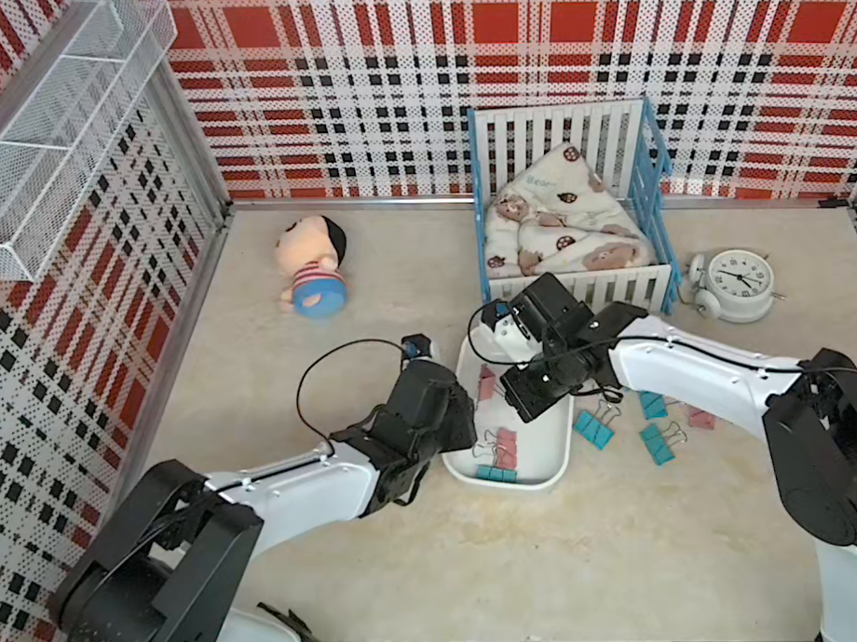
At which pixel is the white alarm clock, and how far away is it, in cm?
(730, 284), 106.9 cm
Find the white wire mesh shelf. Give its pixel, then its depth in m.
(12, 211), 0.704 m
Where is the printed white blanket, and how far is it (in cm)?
(557, 218), 118.5 cm
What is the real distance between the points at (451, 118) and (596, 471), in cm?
61.9
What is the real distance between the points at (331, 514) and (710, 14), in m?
0.85
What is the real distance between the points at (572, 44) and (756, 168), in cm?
43.3
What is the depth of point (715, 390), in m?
0.57
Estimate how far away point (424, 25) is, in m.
1.02
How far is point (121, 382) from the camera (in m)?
0.98
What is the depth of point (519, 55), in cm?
106.2
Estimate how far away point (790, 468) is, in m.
0.52
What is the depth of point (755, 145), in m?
1.21
